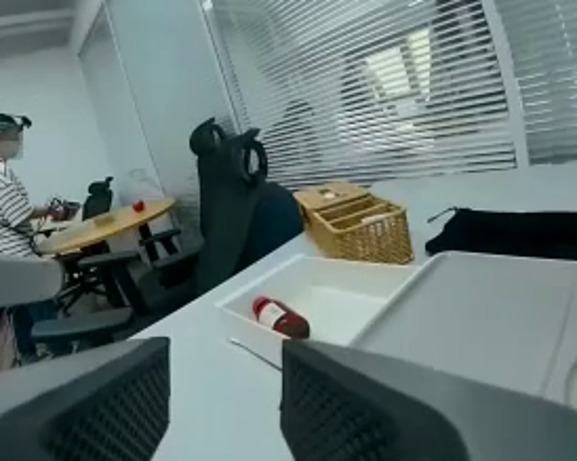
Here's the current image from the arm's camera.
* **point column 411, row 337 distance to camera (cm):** 25.2
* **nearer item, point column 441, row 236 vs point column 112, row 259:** point column 441, row 236
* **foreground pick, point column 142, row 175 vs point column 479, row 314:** point column 479, row 314
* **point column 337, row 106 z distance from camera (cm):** 103.8
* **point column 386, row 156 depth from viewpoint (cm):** 101.2
